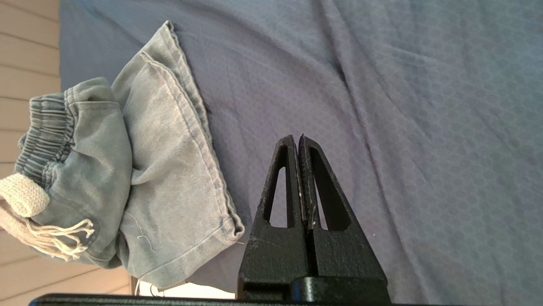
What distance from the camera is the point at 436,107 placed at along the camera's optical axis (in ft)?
0.734

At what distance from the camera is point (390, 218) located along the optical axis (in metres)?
0.242

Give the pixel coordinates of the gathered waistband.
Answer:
(46, 123)

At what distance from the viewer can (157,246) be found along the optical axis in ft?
1.224

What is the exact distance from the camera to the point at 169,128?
35.1 centimetres

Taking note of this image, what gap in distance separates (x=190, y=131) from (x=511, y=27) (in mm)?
315

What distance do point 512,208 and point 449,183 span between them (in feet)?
0.149

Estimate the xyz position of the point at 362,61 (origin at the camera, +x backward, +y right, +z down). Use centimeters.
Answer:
(-25.0, 8.1, -8.4)

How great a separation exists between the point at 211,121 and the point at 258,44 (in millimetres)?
108

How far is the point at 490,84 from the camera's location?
0.207 metres

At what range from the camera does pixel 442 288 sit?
226 millimetres

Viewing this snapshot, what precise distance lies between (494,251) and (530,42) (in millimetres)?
157

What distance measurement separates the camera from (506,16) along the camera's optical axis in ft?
0.653

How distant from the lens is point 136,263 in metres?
0.381

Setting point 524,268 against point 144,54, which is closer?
point 524,268

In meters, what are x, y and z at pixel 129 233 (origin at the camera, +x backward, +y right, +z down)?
(-0.384, -0.204, 0.113)

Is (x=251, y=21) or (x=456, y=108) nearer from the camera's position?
(x=456, y=108)
